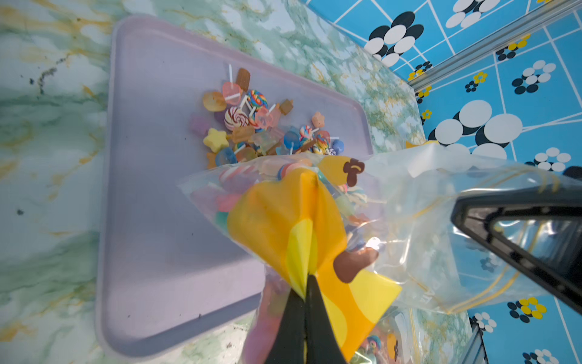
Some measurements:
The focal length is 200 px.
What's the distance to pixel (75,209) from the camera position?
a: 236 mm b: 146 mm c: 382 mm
b

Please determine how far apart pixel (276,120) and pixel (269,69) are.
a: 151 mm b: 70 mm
b

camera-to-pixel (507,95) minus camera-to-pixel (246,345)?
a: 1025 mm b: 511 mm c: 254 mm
b

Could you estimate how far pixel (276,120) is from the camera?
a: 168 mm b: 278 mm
b

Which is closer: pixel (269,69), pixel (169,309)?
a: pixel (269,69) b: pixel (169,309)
b

